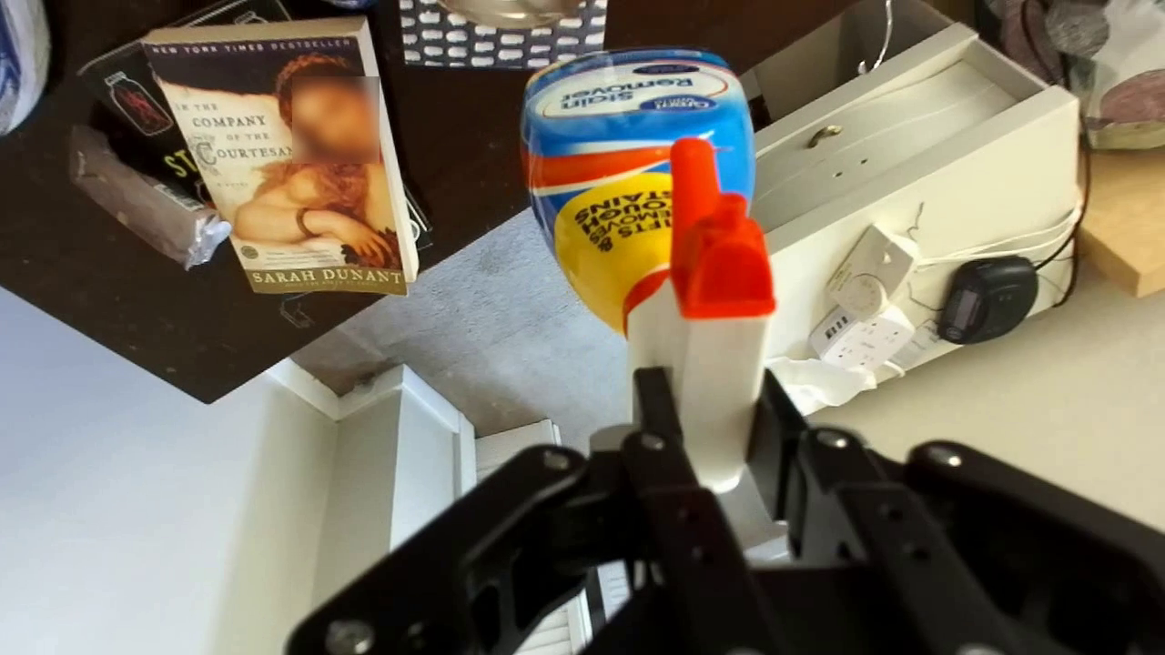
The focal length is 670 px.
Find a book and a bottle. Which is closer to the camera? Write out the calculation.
Book: pixel (305, 187), depth ≈ 48.6 cm
Bottle: pixel (616, 103), depth ≈ 26.3 cm
Compare the depths: 26.3 < 48.6
Closer to the camera: bottle
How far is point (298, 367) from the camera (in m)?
1.834
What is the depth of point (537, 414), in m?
2.193
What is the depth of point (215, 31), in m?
0.419
